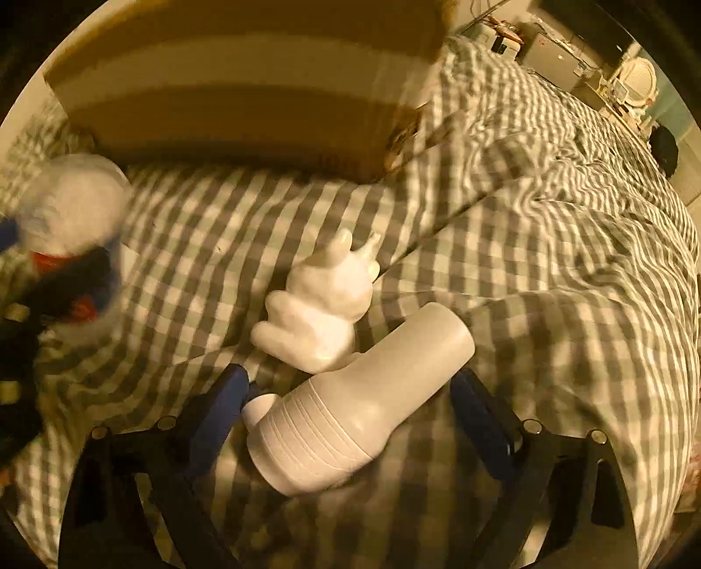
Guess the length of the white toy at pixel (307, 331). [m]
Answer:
Roughly 0.066 metres.
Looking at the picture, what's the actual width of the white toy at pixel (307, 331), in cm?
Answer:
Roughly 4.0 centimetres.
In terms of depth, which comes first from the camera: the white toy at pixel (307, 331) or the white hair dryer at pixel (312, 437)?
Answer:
The white hair dryer.
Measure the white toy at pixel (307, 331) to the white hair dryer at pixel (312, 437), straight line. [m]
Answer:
Roughly 0.047 metres.
